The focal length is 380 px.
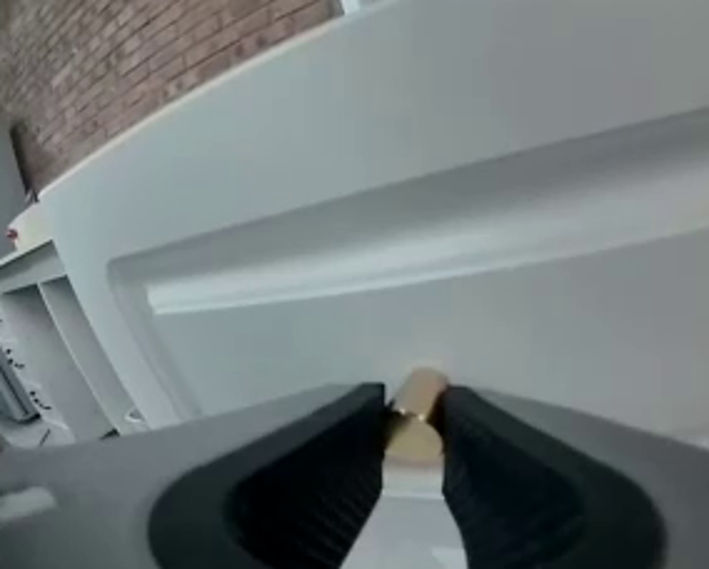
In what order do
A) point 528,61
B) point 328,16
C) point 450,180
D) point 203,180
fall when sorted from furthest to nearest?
1. point 328,16
2. point 203,180
3. point 450,180
4. point 528,61

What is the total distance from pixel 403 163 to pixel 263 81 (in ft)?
0.157

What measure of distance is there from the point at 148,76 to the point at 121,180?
1.378 metres

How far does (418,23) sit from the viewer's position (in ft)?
0.252

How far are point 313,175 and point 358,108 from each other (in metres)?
0.024

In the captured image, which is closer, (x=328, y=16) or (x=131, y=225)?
(x=131, y=225)

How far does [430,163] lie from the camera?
93 millimetres

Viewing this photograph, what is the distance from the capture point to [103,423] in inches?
52.32

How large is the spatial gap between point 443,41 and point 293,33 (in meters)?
1.048

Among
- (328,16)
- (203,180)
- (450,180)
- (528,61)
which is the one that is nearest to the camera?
(528,61)

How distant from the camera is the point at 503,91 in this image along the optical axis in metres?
0.078

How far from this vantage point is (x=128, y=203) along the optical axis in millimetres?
133

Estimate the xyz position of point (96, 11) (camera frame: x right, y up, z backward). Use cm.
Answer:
(-106.8, 99.0, -111.7)

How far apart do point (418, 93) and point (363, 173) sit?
2.7cm

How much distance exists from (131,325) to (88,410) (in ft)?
4.989

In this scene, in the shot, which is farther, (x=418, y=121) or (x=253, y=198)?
(x=253, y=198)

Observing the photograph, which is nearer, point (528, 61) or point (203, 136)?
point (528, 61)

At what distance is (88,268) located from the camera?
0.156m

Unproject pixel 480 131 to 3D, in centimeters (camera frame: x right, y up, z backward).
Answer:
(3.1, 3.8, -8.5)

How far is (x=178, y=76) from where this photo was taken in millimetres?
1094

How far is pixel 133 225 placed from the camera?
0.448 ft

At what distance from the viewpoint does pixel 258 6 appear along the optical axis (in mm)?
892

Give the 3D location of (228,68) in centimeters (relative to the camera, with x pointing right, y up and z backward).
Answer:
(-40.7, 63.5, -101.7)
